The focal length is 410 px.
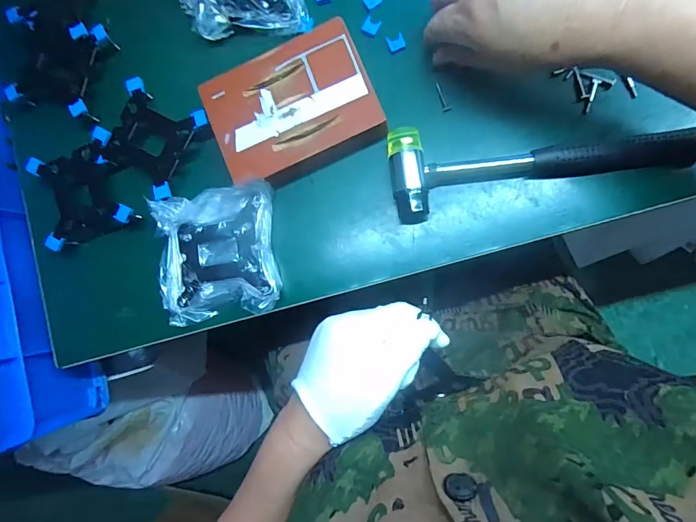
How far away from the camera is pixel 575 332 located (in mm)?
453

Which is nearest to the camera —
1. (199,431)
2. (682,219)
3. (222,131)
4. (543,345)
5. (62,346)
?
(543,345)

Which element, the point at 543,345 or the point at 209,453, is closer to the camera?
the point at 543,345

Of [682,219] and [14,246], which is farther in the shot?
[682,219]

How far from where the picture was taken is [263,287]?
352mm

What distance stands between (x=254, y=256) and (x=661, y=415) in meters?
0.293

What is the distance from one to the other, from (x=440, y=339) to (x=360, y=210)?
0.134 meters

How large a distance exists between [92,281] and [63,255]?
0.119 feet

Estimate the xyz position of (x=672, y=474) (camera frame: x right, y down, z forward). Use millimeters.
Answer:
(141, 93, 174)

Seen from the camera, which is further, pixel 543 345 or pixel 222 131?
pixel 222 131

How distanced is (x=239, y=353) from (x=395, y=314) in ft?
2.537

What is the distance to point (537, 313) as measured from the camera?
0.463 metres

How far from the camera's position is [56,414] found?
1.327 feet

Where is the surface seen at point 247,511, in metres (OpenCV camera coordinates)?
(-0.078, 0.196, 0.310)

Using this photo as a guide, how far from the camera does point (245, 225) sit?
1.182 feet

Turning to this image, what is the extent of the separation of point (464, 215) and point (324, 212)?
4.86 inches

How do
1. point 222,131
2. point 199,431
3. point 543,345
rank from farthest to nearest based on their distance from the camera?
point 199,431 > point 222,131 > point 543,345

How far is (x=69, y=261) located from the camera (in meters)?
0.400

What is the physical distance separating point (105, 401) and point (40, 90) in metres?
0.333

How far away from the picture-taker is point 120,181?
15.04 inches

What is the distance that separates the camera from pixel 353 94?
13.43 inches

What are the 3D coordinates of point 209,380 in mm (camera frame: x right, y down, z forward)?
(-308, 267, 891)

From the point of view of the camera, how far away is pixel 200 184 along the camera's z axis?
36.9cm
